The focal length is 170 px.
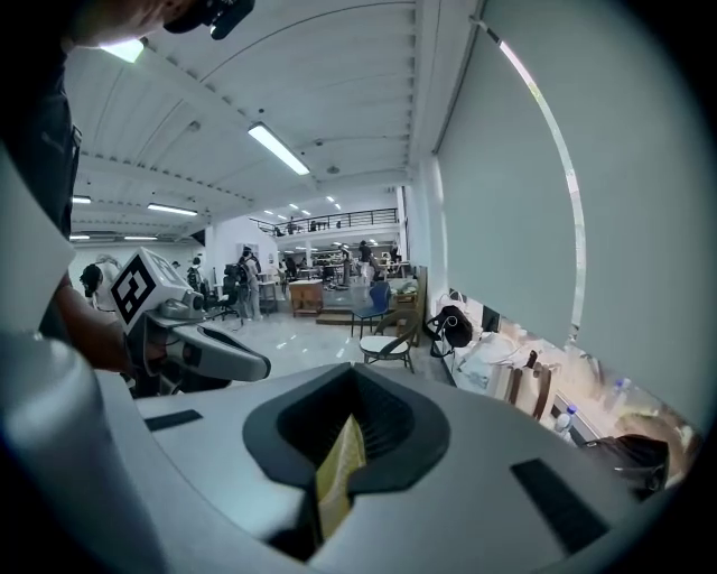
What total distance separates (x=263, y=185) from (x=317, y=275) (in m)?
2.602

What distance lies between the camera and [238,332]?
2661 mm

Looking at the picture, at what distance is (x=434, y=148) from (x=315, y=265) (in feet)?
13.057

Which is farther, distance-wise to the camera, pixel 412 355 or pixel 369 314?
pixel 369 314

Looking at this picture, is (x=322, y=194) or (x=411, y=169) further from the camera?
(x=322, y=194)

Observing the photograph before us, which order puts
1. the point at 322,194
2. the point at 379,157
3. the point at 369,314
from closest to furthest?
the point at 369,314, the point at 379,157, the point at 322,194

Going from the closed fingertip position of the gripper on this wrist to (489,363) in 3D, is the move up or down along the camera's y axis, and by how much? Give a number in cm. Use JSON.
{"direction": "down", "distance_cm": 38.0}

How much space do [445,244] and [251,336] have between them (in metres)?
3.248

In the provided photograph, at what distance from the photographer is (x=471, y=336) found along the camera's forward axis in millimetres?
1208

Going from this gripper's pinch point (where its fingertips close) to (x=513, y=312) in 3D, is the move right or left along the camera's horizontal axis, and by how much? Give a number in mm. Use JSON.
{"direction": "right", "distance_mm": 934}

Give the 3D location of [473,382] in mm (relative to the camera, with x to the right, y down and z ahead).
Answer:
(707, 605, 815)

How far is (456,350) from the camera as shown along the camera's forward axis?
121.6 centimetres

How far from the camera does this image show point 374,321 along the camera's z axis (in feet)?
9.256

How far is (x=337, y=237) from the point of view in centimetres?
477.1

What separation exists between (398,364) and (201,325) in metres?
1.890

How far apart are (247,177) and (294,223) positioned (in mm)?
2271

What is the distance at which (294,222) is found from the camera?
4.785 metres

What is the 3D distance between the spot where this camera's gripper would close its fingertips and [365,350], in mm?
1328

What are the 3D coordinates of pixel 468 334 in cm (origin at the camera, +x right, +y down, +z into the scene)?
(92.4, 42.8, 120.7)

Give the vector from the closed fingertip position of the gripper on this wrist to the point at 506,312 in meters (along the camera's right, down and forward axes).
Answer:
(0.948, 0.133, 0.739)

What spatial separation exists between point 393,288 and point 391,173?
2.298 m

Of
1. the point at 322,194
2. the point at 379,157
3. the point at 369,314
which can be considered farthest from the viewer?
the point at 322,194

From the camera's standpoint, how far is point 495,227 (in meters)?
0.925

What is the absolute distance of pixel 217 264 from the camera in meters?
4.074

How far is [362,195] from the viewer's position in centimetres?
442.7

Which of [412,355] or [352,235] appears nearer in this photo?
[412,355]

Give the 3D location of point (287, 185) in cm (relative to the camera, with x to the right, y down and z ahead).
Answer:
(-146.2, -207.3, 321.2)
